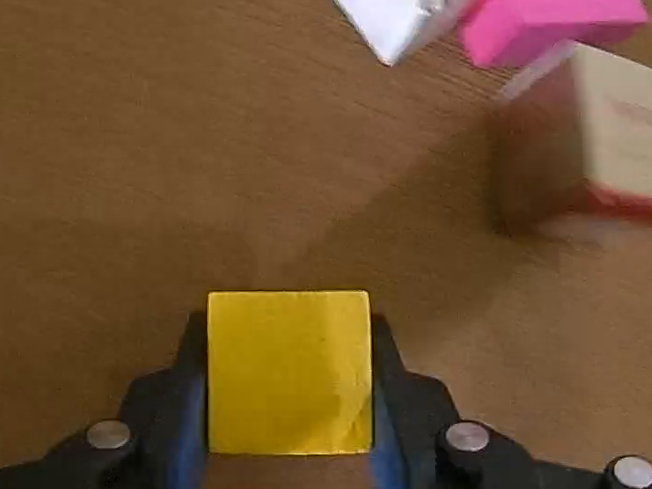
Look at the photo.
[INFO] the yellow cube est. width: 3.1 cm
